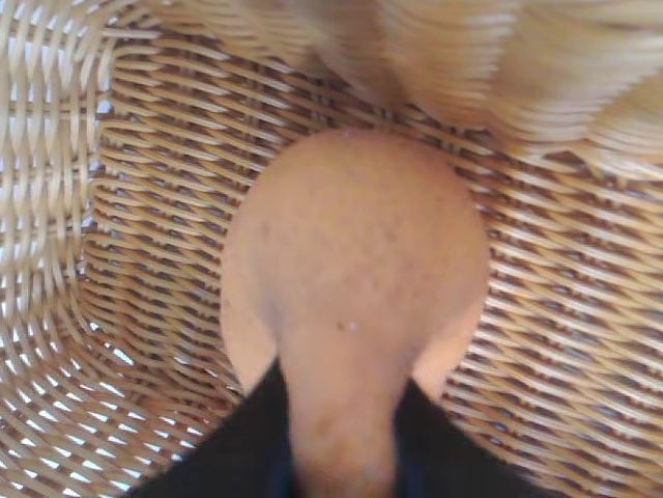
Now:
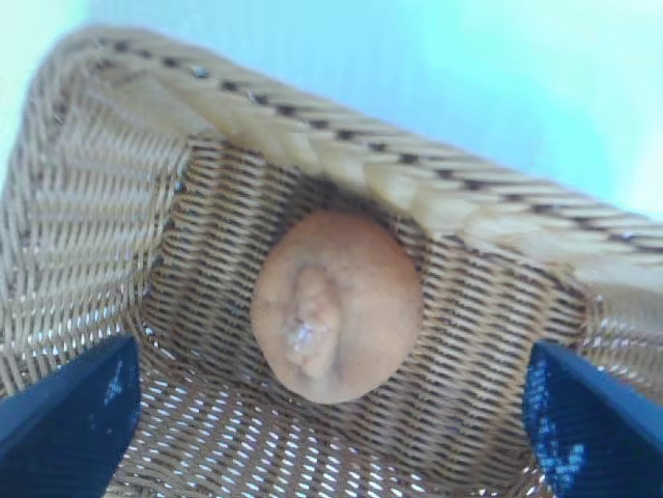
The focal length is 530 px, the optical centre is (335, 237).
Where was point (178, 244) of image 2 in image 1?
[114, 198]
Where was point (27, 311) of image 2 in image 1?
out of view
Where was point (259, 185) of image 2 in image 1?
[222, 94]
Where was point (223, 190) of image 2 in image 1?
[167, 107]
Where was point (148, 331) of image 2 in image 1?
[94, 326]
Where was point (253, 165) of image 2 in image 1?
[209, 61]
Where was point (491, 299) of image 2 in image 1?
[640, 264]
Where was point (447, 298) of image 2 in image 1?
[554, 266]
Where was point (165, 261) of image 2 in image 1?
[99, 226]
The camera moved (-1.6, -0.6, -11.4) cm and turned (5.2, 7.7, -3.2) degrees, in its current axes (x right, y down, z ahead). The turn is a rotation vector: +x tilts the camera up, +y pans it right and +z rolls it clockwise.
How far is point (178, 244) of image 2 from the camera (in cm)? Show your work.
In image 1: (114, 198)
Lens distortion: small
Without the rotation = (114, 198) rotated by (-5.2, -7.7, 3.2) degrees = (27, 230)
Disparity in x = 27 − 178 = -151 px
Pixels from centre = 27 − 335 = -308 px
Depth = (focal length × move right − pixels from centre × move ahead) ÷ disparity = (530 × (-1.6) − (-308) × (-11.4)) ÷ (-151) = (-848 − 3511.2) ÷ (-151) = -4359.2 ÷ (-151) = 28.9 cm
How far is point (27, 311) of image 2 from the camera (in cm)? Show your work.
In image 1: out of view, so can't triangulate
Depth by eye ≈ 22.8 cm
